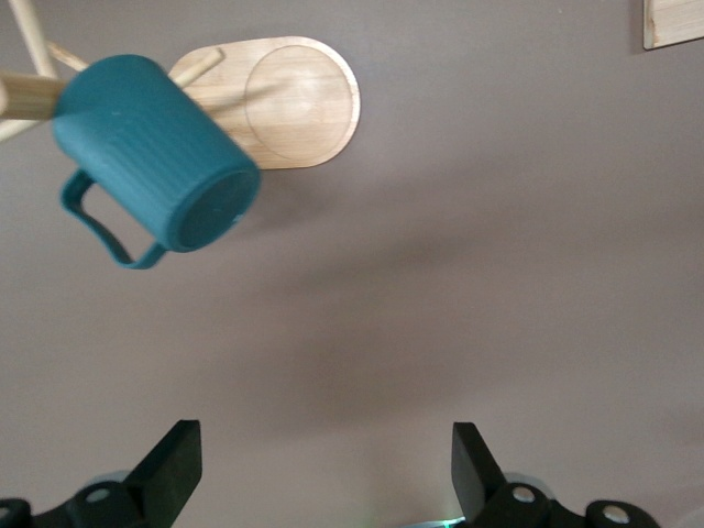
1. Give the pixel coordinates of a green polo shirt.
Not visible.
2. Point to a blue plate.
Not in the image.
3. i need the depth for the cup
(in m)
0.237 m.
4. From where this photo was taken, how far away is pixel (556, 323), in m?
0.565 m.
